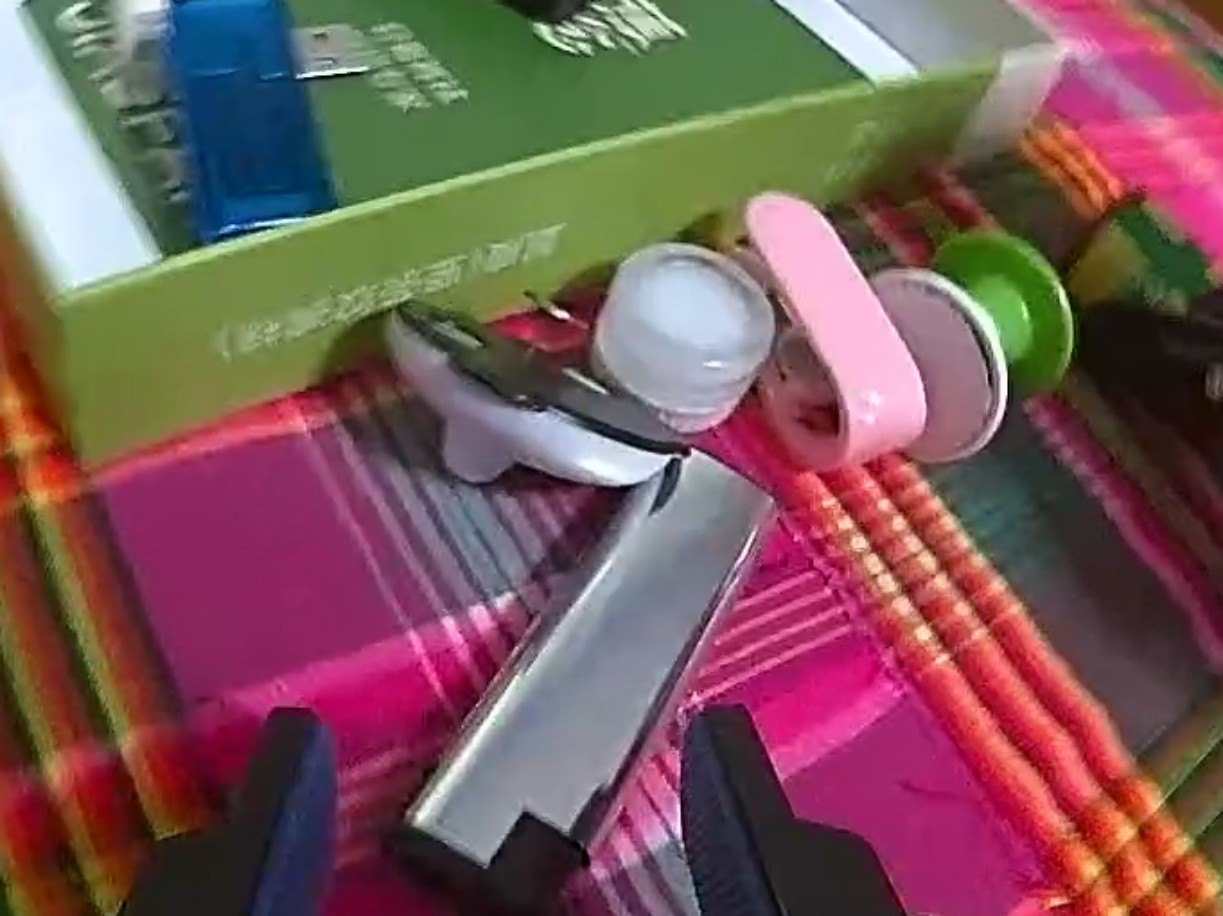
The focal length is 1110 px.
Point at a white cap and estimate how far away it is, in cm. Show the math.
Position in the image: (685, 329)
Opposite edges: (609, 280), (753, 378)
Apparent size = √((753 − 609)² + (378 − 280)²) = 174 px
True size ≈ 2.7 cm
Distance from the camera = focal length × true size ÷ apparent size = 1110 × 2.7 ÷ 174 = 17.2 cm
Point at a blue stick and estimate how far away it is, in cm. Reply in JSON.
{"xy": [245, 114], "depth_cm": 17.2}
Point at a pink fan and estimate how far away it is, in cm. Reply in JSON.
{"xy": [837, 356], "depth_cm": 16.7}
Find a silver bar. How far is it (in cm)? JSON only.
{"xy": [595, 652], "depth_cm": 14.1}
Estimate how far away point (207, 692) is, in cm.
13.7
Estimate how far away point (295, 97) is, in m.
0.18
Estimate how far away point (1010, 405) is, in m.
0.20
